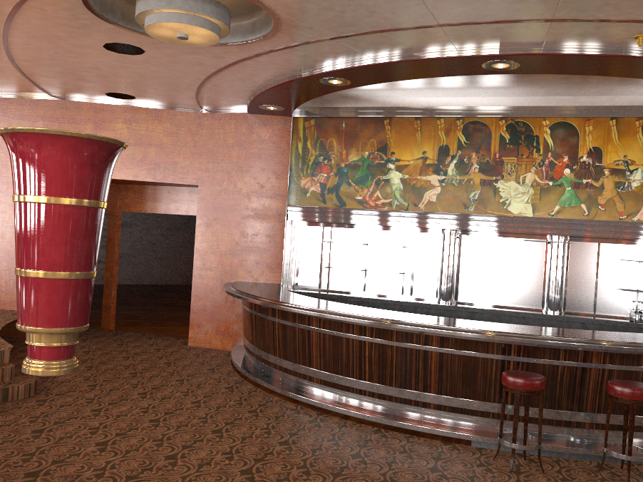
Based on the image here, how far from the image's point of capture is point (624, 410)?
17.0ft

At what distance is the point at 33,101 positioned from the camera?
9.42 m

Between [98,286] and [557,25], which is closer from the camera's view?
[557,25]

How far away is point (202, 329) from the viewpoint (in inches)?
378

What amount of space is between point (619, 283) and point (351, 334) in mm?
4077

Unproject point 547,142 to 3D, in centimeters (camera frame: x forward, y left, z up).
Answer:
(833, -298, 129)

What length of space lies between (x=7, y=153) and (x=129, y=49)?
3146 millimetres

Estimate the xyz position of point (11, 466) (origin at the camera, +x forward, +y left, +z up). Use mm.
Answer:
(4495, 2201, -1600)

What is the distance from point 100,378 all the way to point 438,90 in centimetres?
550

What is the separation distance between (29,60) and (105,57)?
109 cm

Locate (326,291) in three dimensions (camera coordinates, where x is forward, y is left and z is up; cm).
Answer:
(931, -8, -75)

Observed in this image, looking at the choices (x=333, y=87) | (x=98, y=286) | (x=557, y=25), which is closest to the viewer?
(x=557, y=25)

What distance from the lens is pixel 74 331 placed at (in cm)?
200

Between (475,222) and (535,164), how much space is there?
43.0 inches

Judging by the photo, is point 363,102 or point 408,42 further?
point 363,102

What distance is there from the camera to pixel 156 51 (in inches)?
262

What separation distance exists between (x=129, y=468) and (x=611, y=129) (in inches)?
272

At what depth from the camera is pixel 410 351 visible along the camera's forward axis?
5.96 metres

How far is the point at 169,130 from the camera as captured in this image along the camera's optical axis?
959 cm

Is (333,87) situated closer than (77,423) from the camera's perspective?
No

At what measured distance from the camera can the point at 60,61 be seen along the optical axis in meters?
7.35

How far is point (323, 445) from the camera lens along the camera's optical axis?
537 centimetres

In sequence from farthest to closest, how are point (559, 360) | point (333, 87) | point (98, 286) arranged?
point (98, 286)
point (333, 87)
point (559, 360)
